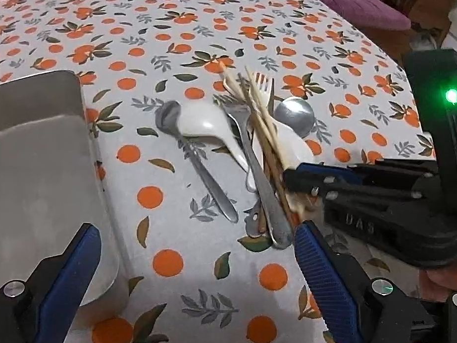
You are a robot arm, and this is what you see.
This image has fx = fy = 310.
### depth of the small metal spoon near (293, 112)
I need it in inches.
Its depth is about 11.4 in.

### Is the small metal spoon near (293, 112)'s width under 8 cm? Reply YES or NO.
YES.

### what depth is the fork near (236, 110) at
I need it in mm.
Roughly 293 mm.

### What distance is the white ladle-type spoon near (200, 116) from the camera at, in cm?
Somewhere near 27.7 cm.

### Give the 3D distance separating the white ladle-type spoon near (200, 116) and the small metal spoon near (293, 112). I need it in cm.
~9.3 cm

